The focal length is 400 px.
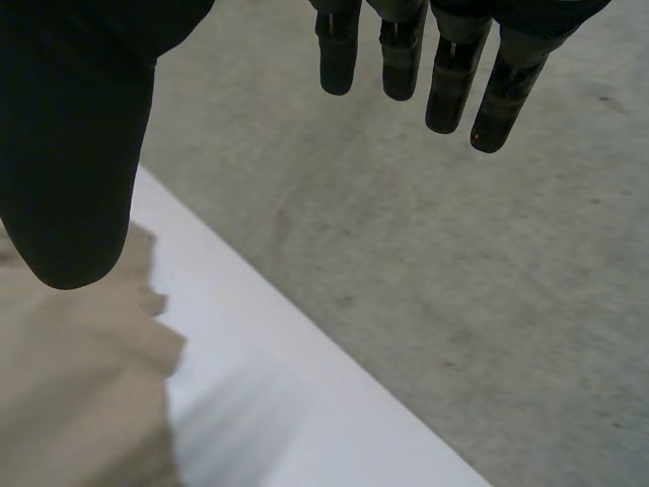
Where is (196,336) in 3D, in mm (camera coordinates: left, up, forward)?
(171, -132, 549)

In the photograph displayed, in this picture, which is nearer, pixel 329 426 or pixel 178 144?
pixel 329 426

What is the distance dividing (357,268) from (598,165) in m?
0.398

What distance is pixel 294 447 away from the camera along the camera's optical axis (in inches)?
19.63

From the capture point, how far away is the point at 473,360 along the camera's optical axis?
65.5 centimetres

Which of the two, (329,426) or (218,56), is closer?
(329,426)

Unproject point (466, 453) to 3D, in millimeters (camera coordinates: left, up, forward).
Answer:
(-246, -359, 667)

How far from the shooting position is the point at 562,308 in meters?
0.609

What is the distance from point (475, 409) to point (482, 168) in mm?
395

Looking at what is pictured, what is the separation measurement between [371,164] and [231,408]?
0.436 metres

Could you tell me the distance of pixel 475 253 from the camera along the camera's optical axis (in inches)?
25.30

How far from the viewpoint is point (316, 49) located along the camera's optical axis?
70.2 cm

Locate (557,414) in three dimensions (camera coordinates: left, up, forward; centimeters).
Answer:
(-37.1, -27.4, 62.1)

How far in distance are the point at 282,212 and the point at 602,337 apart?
0.554m

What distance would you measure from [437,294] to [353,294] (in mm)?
144

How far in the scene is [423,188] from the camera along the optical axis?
2.170 feet

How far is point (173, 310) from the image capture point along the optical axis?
556 millimetres

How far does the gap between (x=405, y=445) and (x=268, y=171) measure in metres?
0.515

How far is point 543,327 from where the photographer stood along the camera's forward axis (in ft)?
2.030

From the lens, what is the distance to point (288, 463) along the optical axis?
480 mm
